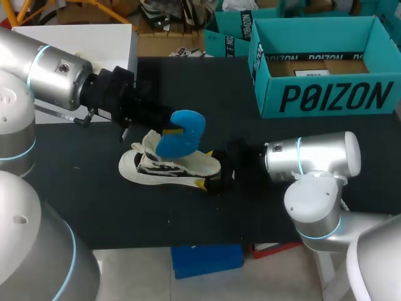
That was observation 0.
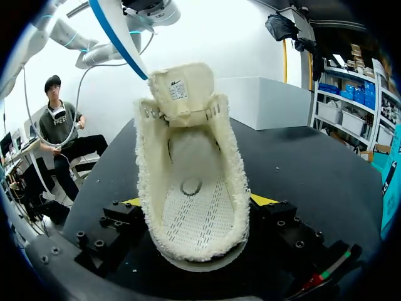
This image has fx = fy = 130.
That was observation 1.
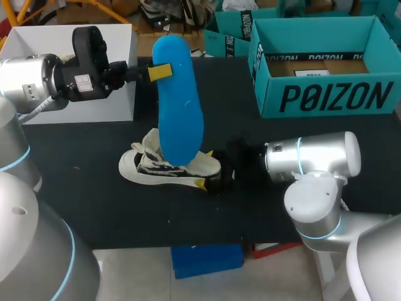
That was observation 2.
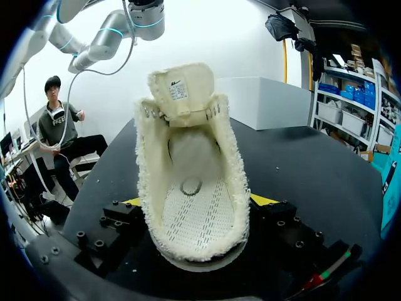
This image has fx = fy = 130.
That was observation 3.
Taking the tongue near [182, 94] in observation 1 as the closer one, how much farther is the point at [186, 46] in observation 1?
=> From the camera, the point at [186, 46] in observation 1 is more distant than the tongue near [182, 94] in observation 1 by 997 millimeters.
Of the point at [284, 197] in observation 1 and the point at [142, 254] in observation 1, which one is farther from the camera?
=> For the point at [142, 254] in observation 1 versus the point at [284, 197] in observation 1, the deeper object is the point at [284, 197] in observation 1.
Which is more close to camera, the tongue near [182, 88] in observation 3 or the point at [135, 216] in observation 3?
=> For the tongue near [182, 88] in observation 3 versus the point at [135, 216] in observation 3, closer to the camera is the point at [135, 216] in observation 3.
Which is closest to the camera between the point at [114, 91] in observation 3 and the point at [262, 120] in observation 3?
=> Comparing the point at [114, 91] in observation 3 and the point at [262, 120] in observation 3, the smaller distance from the camera belongs to the point at [262, 120] in observation 3.
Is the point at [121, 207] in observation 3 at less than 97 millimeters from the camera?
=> yes
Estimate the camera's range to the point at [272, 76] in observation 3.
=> Along the camera's viewing axis, the point at [272, 76] in observation 3 is 1490 millimeters out.
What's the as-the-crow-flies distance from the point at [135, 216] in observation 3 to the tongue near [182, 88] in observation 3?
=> The distance separating the point at [135, 216] in observation 3 and the tongue near [182, 88] in observation 3 is roughly 146 millimeters.
